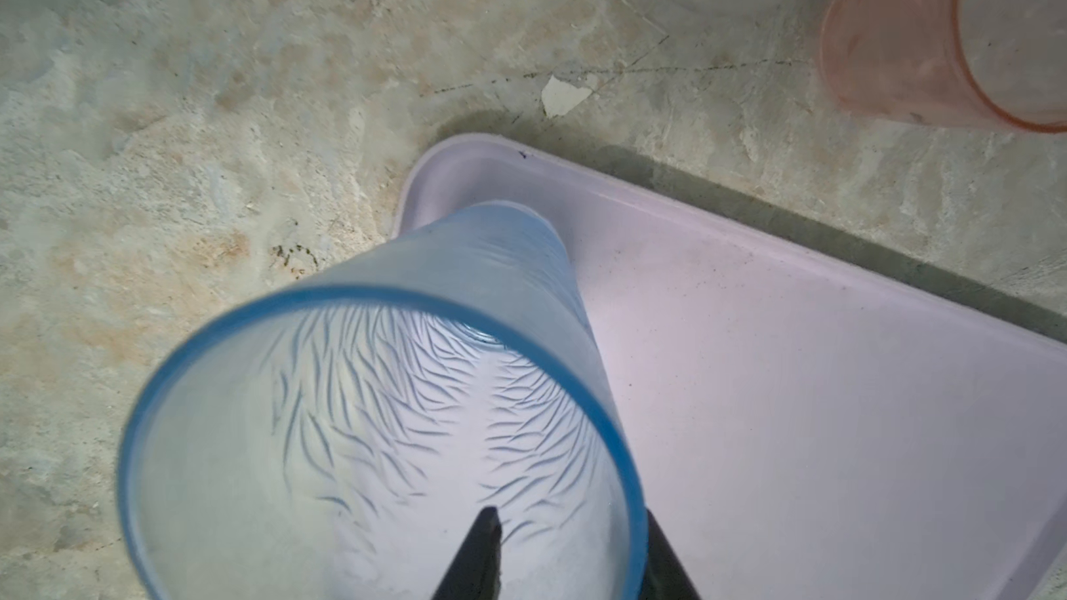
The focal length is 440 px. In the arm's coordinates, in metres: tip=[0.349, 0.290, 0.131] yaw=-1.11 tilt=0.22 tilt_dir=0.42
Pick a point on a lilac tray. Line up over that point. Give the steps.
Lilac tray: at (882, 450)
Spot straight below the gripper: (552, 325)
Offset right in the image ≈ 0.172 m
Offset up in the image ≈ -0.067 m
Image right, in the arm's axes = (cos(yaw), sin(yaw)) = (cos(-1.11), sin(-1.11)) = (0.445, -0.896)
Image up, in the arm's axes = (-sin(yaw), cos(yaw)) = (0.896, 0.445)
Move = offset right · image right + offset up · image up = 0.172 · (0.445, -0.896) + (-0.067) · (0.896, 0.445) = (0.017, -0.184) m
Target = tip + move = (0.349, 0.290) + (0.017, -0.184) = (0.366, 0.106) m
Distance to move = √(0.017² + (-0.184)²) = 0.185 m
Already lined up (within 0.02 m)? 0.185 ≥ 0.02, so no
